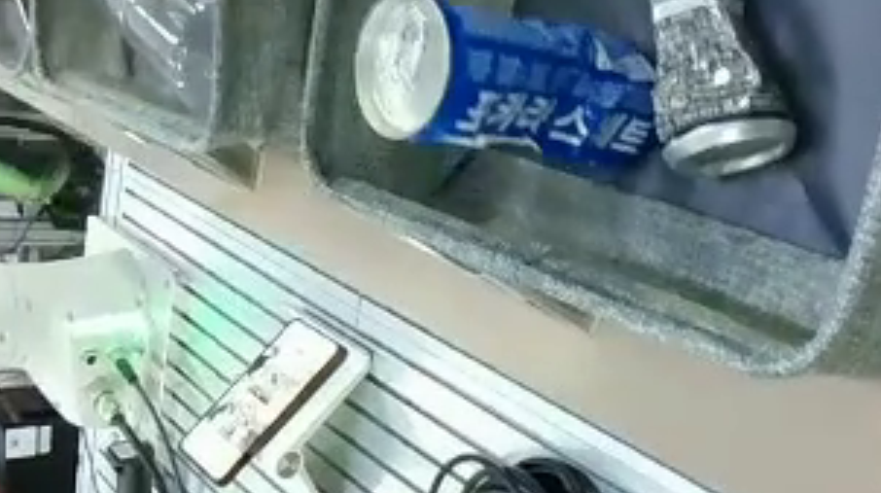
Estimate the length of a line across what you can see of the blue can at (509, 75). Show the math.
Actual span ≈ 4.7 cm
Endpoints: (499, 143), (518, 19)
Span in the image = √((518 - 499)² + (143 - 19)²) = 125 px
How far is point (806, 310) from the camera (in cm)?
37.1
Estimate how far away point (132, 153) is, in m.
0.82
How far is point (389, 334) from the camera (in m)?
0.81
